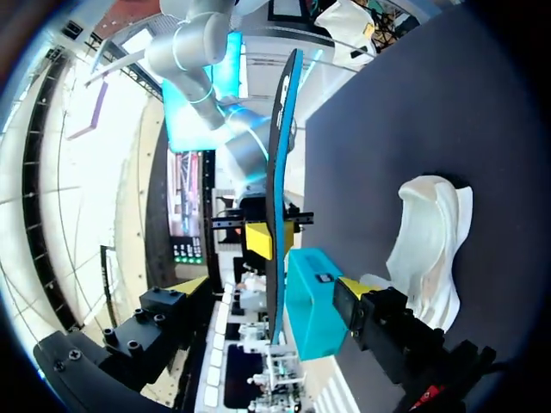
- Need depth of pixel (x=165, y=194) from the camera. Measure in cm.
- 594 cm.
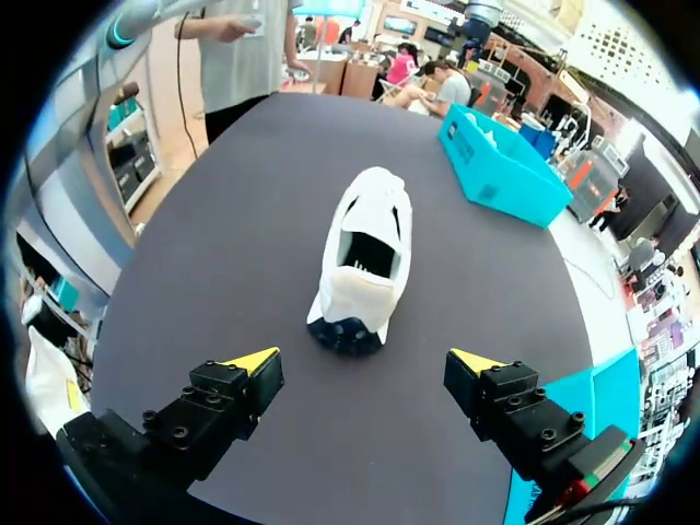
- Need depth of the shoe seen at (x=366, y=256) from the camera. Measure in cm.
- 26 cm.
